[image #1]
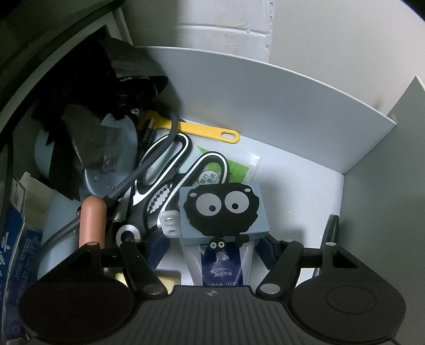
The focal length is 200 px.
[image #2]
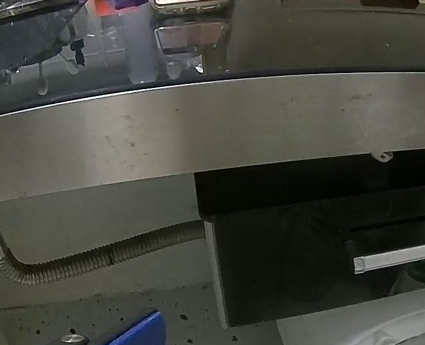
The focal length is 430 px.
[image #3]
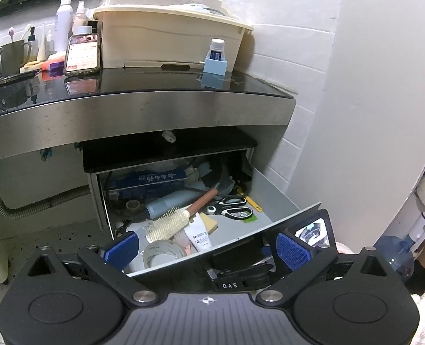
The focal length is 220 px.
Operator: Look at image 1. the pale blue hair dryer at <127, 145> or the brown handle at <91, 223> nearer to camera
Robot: Of the pale blue hair dryer at <127, 145> and the brown handle at <91, 223>, the camera is closer to the brown handle.
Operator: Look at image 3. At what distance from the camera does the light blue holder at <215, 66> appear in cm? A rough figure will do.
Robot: The light blue holder at <215, 66> appears at a camera distance of 50 centimeters.
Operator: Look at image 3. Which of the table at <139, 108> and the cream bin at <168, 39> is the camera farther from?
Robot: Of the table at <139, 108> and the cream bin at <168, 39>, the one sitting further away is the cream bin.
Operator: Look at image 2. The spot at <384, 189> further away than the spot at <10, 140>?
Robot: Yes.
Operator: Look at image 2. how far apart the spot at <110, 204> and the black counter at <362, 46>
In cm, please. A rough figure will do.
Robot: The direct distance between the spot at <110, 204> and the black counter at <362, 46> works out to 72 centimeters.
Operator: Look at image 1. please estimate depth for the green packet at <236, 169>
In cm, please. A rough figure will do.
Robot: The range from the camera to the green packet at <236, 169> is 18 centimeters.
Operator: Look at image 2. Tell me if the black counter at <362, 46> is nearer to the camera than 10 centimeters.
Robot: No.
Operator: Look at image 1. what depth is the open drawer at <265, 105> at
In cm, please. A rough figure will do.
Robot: The distance from the camera to the open drawer at <265, 105> is 15 centimeters.
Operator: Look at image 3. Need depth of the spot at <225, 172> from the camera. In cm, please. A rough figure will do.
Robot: The spot at <225, 172> appears at a camera distance of 56 centimeters.
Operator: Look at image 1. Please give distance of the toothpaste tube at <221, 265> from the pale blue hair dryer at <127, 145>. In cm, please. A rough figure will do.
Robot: The distance from the toothpaste tube at <221, 265> to the pale blue hair dryer at <127, 145> is 12 centimeters.
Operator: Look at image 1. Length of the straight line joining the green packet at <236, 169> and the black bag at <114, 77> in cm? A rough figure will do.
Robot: Straight-line distance, the green packet at <236, 169> to the black bag at <114, 77>: 13 centimeters.
